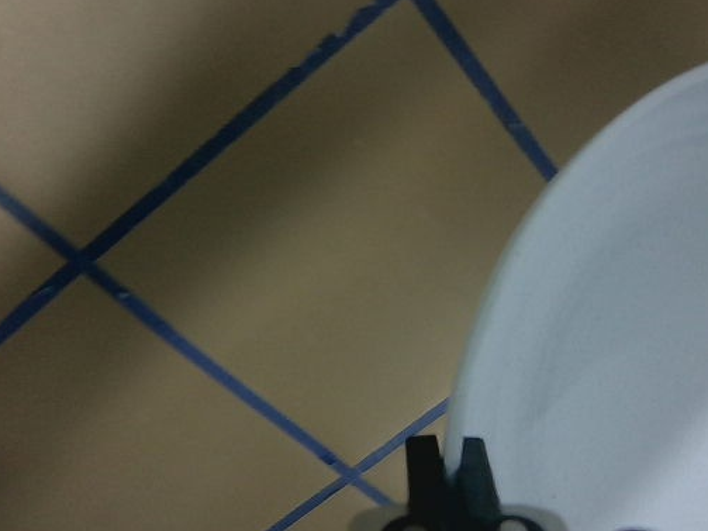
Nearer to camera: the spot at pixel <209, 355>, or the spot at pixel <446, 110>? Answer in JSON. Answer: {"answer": "spot at pixel <446, 110>"}
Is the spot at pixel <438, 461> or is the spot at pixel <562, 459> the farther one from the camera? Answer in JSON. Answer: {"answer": "spot at pixel <562, 459>"}
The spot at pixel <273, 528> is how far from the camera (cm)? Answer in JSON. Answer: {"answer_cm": 50.6}
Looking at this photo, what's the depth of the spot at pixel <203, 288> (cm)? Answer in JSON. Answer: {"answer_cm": 40.5}
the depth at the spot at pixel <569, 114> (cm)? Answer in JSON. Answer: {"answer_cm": 37.2}
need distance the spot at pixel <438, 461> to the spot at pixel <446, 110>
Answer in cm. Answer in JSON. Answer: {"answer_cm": 25.9}
